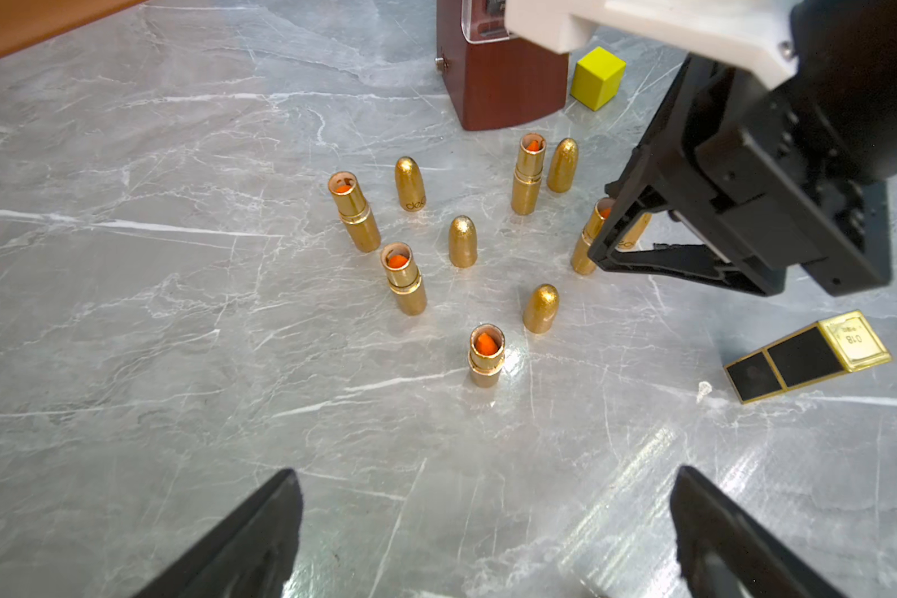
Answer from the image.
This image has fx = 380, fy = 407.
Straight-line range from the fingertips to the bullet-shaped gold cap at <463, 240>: 16 cm.
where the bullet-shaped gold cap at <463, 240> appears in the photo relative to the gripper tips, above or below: Above.
